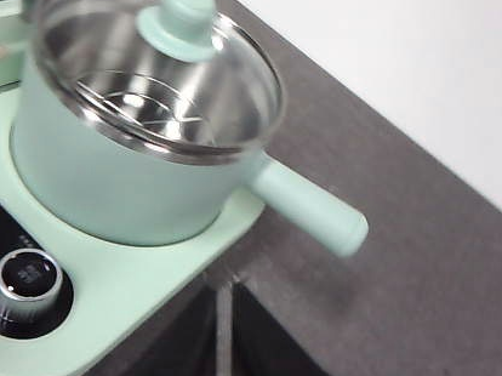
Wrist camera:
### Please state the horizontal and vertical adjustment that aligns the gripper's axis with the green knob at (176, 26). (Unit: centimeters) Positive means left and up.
2.6, 3.8

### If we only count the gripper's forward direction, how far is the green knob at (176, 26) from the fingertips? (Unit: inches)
8.2

